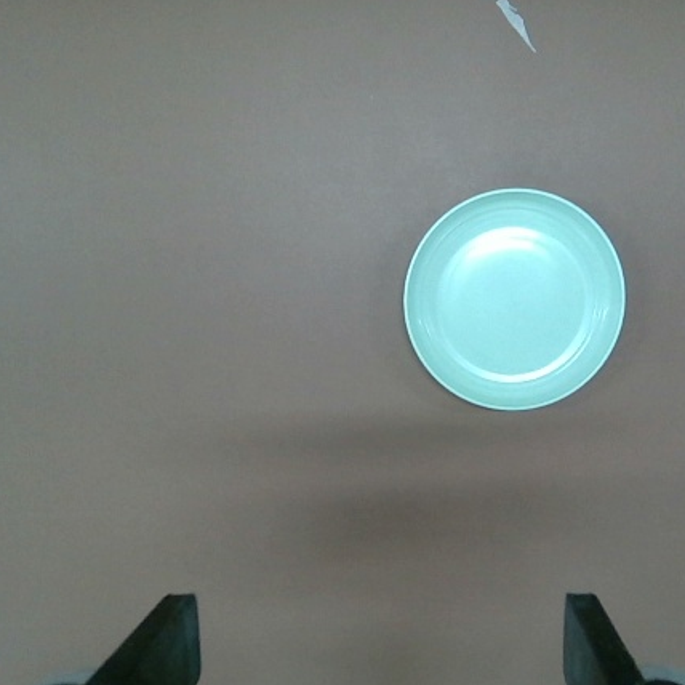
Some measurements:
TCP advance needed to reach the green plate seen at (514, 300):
41.8 cm
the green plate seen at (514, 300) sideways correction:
Right by 9.4 cm
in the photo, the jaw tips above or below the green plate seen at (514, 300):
Below
